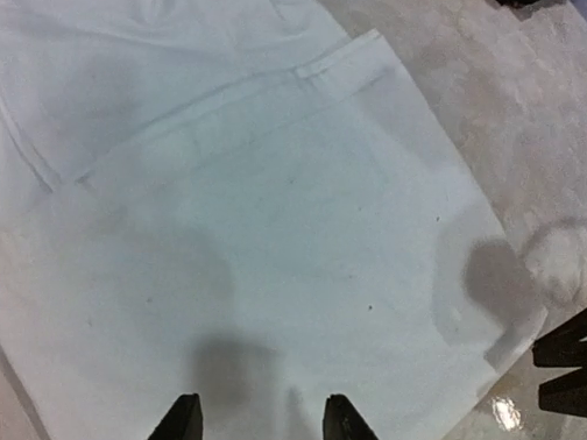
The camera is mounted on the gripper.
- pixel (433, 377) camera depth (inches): 7.8
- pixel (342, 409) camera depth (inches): 3.4
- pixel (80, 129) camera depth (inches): 7.0
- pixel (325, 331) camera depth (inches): 7.5
